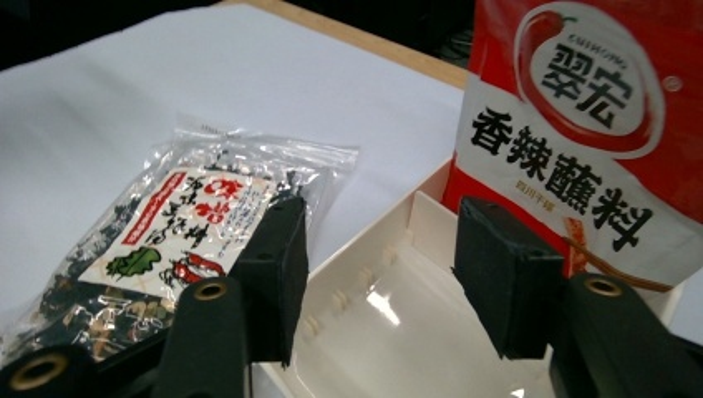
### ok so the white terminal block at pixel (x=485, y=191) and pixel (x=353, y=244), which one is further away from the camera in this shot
Can't see any white terminal block

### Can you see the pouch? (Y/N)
Y

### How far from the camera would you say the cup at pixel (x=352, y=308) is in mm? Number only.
Cup not visible

